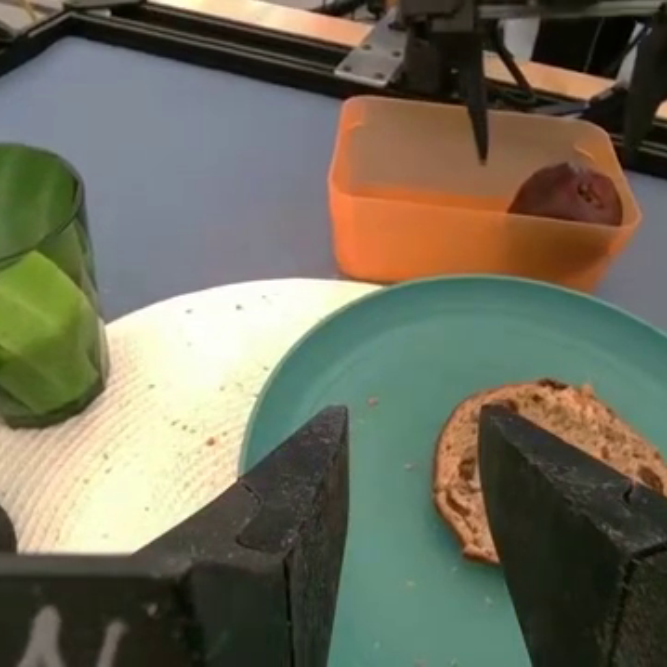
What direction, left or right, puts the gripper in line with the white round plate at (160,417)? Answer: left
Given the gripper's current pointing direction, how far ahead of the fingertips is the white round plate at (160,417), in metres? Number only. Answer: 0.185
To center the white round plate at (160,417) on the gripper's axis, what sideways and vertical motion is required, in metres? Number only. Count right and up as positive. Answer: -0.115, -0.091
